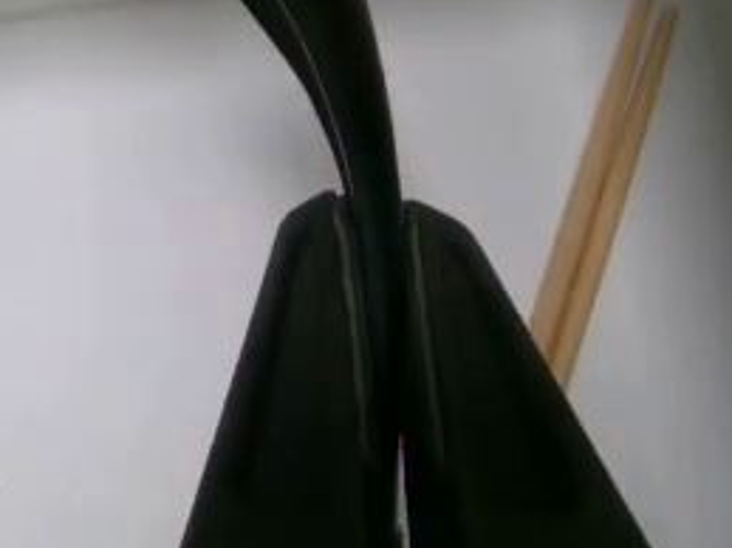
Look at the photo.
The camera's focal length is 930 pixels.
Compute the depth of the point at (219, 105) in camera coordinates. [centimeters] About 23.7 cm.
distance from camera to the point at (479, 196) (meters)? Looks like 0.241 m.
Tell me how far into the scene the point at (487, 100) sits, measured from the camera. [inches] It's 9.7 in away.
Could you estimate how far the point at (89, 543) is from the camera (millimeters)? The point at (89, 543) sits about 216 mm away.
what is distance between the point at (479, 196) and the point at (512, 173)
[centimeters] Close to 1.1 cm.
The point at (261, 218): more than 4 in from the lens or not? yep
